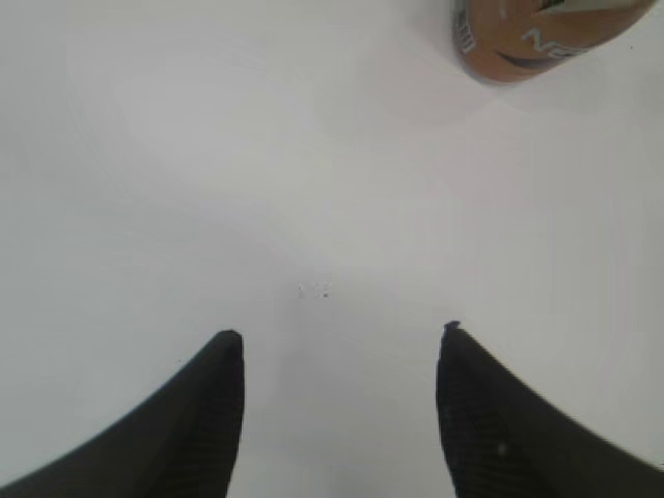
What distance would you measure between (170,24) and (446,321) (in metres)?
0.20

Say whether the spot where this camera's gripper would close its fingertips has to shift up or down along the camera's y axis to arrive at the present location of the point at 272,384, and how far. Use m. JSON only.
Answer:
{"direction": "down", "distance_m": 0.046}

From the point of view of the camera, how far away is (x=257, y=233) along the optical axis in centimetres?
25.5

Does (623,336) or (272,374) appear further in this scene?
(623,336)

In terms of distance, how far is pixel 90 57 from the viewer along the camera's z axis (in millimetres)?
240

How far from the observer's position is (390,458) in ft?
0.90

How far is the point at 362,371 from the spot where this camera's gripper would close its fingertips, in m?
0.15

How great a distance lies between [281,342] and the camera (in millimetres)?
261

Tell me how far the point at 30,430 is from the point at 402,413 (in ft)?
0.60

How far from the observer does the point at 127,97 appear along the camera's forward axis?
243 mm

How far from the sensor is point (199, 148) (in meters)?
0.25

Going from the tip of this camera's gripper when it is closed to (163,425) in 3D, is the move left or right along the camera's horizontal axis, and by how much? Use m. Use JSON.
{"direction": "left", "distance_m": 0.028}

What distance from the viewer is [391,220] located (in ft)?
0.87

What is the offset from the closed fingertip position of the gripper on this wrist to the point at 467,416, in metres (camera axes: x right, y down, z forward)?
(0.024, 0.003, -0.022)

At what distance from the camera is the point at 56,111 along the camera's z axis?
239 millimetres

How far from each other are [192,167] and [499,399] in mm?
198

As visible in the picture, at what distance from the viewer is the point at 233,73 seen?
24.9cm

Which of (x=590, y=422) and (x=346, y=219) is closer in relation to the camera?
(x=346, y=219)

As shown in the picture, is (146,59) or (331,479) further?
(331,479)

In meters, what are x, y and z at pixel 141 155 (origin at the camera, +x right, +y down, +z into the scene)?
(-0.091, -0.037, 0.245)

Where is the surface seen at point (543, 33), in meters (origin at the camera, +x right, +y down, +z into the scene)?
(0.081, -0.076, 0.197)

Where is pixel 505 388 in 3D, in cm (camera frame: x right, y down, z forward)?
(3.1, 2.8, 9.1)

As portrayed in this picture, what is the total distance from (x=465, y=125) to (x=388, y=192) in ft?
0.18

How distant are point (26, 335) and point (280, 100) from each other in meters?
0.17

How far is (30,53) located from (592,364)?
0.33 metres
